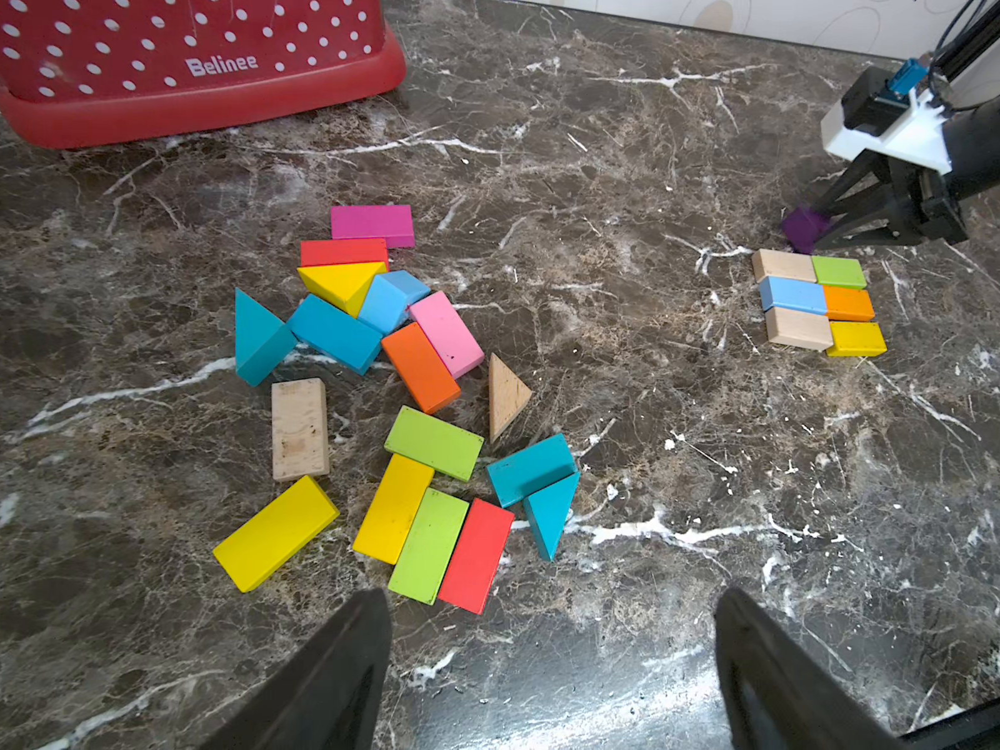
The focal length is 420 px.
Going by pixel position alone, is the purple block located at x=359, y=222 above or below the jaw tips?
The purple block located at x=359, y=222 appears above the jaw tips in the image.
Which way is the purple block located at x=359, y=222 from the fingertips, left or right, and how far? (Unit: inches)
Maybe 5.8 inches to the left.
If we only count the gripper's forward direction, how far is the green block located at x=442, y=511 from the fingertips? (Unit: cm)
Looks like 14.4 centimeters.
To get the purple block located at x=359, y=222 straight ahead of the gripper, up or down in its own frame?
Move up.
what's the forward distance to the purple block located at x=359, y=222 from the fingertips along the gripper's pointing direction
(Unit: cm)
Still 28.1 centimeters.
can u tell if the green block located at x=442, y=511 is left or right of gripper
That's left.
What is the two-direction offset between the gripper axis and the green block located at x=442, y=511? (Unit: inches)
Move the gripper 2.7 inches to the left and 4.3 inches down.
